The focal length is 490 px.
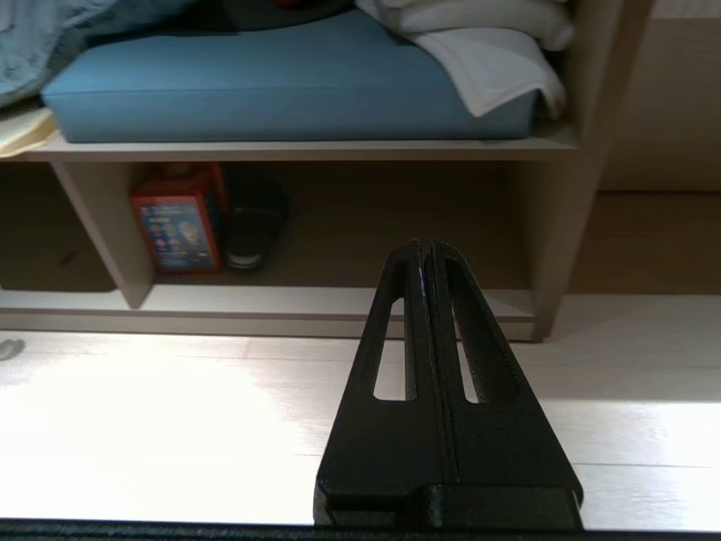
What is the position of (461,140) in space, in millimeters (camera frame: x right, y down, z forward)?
(150, -191, 719)

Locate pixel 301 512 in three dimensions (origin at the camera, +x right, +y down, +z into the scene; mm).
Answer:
(-91, 378, 767)

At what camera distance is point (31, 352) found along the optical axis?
103.7cm

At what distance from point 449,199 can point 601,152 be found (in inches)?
21.28

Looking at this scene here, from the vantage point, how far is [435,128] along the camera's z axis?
0.712 m

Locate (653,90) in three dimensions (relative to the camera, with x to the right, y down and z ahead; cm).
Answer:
(68.9, -42.4, 112.3)

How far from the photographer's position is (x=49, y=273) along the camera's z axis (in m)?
1.102

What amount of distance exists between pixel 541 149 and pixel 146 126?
0.584 metres

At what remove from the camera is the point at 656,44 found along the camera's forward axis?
3.472 ft

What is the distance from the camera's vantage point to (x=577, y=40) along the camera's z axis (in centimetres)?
70.9

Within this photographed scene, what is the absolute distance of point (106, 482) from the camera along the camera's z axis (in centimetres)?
82.8

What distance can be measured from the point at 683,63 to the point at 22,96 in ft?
4.367

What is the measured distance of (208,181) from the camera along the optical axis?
3.340ft

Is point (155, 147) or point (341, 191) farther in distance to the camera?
point (341, 191)

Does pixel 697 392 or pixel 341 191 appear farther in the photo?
pixel 341 191

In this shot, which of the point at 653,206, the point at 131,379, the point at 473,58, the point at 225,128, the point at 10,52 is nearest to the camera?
the point at 473,58

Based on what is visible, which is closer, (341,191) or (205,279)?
(205,279)

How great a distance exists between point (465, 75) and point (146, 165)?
0.670 m

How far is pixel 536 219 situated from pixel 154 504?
0.831 meters

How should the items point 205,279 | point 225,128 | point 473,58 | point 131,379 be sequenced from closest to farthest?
point 473,58, point 225,128, point 131,379, point 205,279

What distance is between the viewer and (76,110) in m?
0.743

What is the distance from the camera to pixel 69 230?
3.962 ft

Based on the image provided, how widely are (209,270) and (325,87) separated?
518 millimetres
